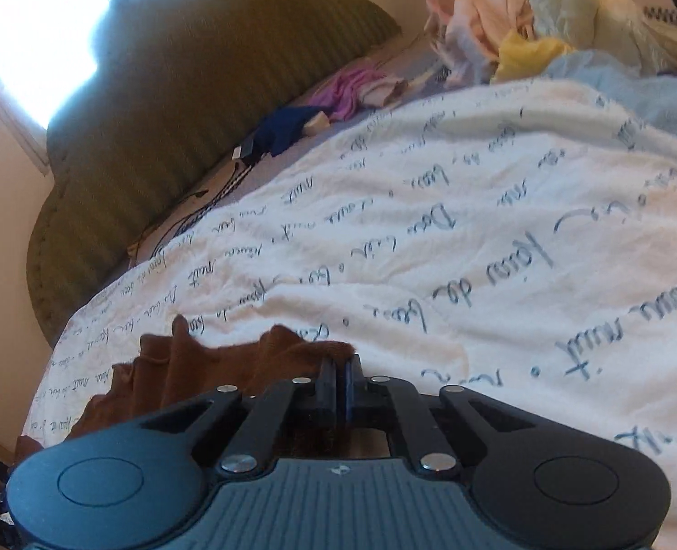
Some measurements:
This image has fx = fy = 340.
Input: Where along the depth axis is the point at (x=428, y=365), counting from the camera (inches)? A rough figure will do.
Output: around 7in
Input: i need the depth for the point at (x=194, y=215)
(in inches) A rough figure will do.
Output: around 30in
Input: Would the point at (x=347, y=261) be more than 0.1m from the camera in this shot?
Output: yes
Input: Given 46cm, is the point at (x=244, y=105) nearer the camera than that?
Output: no
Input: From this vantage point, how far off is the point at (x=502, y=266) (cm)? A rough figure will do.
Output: around 18cm
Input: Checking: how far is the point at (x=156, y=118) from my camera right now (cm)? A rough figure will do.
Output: around 89cm
